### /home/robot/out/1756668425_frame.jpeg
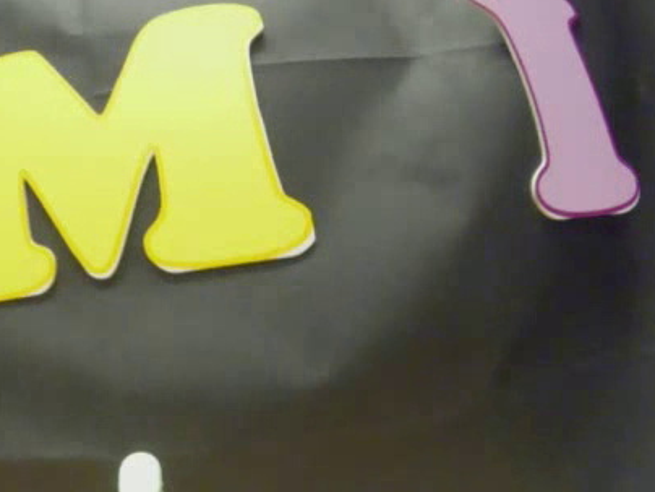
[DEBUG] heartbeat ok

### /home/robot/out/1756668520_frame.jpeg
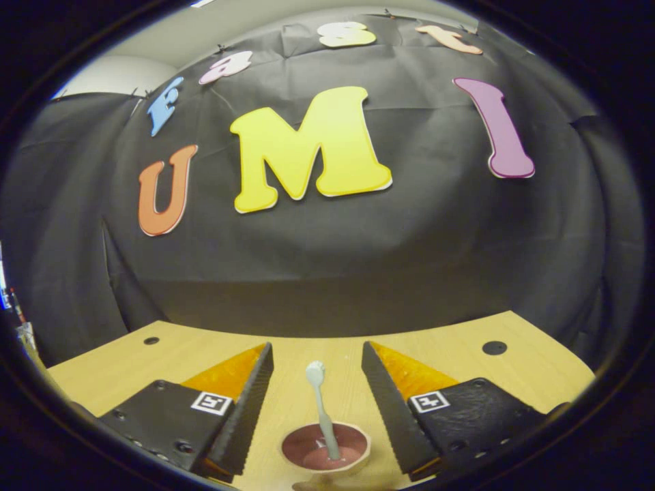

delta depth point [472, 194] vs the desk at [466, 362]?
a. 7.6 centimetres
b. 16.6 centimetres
a
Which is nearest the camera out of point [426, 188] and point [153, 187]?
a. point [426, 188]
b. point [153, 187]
a
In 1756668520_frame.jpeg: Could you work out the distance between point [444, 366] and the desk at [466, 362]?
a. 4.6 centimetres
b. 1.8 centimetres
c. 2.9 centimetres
a
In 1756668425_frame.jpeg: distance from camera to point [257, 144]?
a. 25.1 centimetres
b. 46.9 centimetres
b
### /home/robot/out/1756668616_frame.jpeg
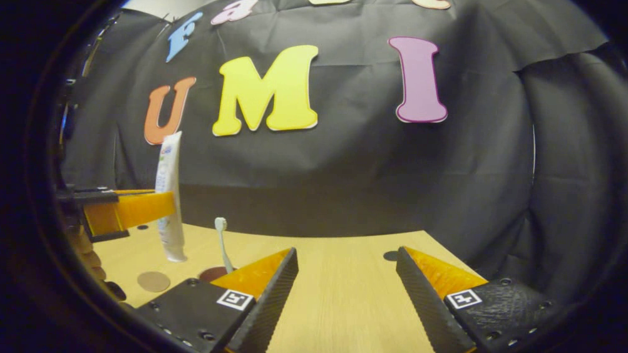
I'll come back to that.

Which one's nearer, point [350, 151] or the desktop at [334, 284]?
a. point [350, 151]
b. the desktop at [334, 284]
b
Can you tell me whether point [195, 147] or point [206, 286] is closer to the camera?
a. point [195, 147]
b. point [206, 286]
b
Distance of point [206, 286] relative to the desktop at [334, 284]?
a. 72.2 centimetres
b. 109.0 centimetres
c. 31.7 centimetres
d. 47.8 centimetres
c
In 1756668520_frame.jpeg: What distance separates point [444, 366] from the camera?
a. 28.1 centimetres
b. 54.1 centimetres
a
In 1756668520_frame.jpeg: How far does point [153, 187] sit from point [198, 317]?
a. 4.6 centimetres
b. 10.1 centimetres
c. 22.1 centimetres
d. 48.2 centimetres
d
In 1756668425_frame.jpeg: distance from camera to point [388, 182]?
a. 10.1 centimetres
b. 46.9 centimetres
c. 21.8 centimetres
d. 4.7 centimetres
b
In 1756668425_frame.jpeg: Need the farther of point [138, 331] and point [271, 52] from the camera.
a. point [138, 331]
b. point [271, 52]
b
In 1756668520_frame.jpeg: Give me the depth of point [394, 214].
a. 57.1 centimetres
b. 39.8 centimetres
b
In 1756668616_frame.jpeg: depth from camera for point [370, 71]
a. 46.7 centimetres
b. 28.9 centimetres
a
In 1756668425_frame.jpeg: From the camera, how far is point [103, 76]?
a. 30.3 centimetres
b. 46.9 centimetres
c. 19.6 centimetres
b
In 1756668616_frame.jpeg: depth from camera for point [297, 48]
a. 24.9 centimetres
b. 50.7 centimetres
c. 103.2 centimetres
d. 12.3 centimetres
b
